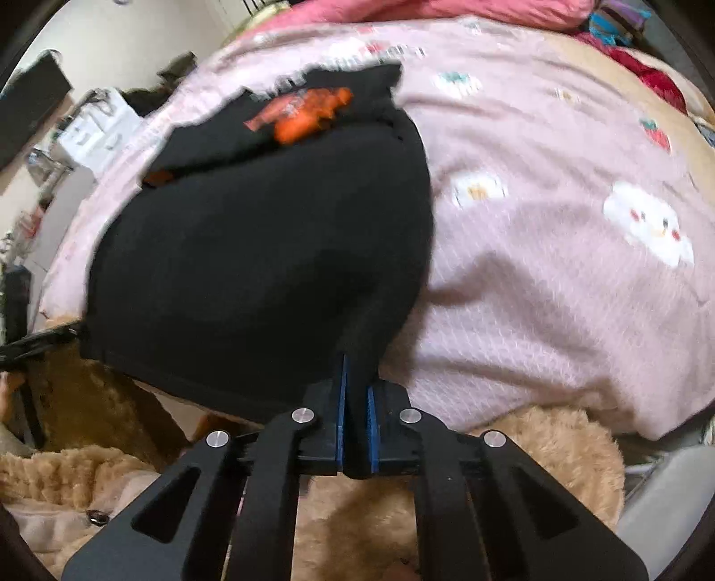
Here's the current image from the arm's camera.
[INFO] the surface at (557, 182) ↔ the T-shirt near (267, 250) distance: 7.5 in
[INFO] the surface at (478, 105)-the surface at (557, 182) closer to camera: The surface at (557, 182)
[INFO] viewer distance to the T-shirt near (267, 250): 5.9 in
[INFO] deeper object, the surface at (384, 341) vs the surface at (372, 435): The surface at (384, 341)
[INFO] the surface at (358, 402) range from camera: 3.7 in
[INFO] the surface at (513, 169) camera range: 5.6 in
